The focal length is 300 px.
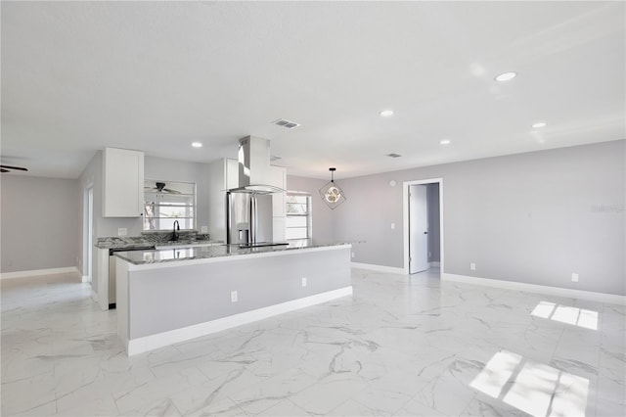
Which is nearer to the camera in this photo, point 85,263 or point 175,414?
point 175,414

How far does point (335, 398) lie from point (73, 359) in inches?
94.8

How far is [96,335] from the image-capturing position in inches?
132

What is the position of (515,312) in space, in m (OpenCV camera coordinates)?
(2.69, 1.38, 4.03)

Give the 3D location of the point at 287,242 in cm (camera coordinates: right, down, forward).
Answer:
(-46, 60, 538)

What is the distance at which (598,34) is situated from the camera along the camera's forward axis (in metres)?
1.87

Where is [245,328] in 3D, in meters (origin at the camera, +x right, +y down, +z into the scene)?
(-0.78, 1.38, 3.51)

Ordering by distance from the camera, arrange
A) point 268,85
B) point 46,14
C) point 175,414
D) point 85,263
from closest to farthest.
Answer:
point 46,14 → point 175,414 → point 268,85 → point 85,263

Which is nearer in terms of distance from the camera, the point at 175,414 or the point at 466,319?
the point at 175,414

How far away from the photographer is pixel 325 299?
4.62 meters

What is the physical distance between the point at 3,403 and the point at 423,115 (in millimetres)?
4228

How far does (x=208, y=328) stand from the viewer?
3.37 m

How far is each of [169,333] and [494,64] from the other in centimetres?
373

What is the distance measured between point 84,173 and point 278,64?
649 centimetres

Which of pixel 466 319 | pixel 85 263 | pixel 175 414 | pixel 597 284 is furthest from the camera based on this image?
pixel 85 263

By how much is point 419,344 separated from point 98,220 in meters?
4.94

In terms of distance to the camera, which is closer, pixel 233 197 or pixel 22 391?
pixel 22 391

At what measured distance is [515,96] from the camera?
9.23 feet

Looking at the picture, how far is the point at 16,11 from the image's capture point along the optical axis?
1.58 m

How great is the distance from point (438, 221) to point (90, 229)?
26.7ft

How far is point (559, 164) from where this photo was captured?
192 inches

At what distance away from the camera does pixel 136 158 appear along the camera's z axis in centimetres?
479

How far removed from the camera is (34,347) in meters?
3.03
